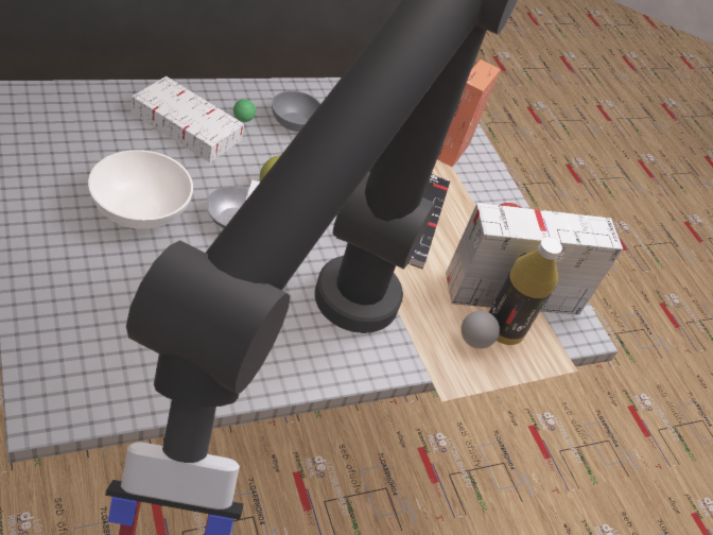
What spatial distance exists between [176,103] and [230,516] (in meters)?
0.851

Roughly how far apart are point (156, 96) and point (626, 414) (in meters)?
1.352

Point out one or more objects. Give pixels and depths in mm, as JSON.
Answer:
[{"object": "bottle", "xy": [525, 292], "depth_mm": 1189}, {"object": "box", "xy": [187, 118], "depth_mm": 1405}, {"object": "ball", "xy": [480, 329], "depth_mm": 1216}]

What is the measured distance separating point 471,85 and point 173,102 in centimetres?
50.5

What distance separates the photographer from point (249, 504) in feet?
5.534

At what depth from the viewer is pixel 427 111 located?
0.968 meters

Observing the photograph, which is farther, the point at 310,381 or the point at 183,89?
the point at 183,89

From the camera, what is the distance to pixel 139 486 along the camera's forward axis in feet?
2.484

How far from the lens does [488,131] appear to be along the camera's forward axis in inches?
107.10

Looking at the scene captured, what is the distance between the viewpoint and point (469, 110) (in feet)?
4.734

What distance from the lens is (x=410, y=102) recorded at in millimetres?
810

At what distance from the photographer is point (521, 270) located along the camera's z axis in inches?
46.67

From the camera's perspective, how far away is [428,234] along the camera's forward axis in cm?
137.5

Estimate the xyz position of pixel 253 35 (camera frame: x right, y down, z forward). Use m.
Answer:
(-0.196, -0.440, 1.596)

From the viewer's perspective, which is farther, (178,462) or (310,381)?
(310,381)

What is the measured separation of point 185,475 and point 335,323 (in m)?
0.490

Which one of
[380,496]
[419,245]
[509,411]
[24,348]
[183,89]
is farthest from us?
[509,411]

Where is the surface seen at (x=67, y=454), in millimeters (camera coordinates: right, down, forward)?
(-573, 371, 1674)
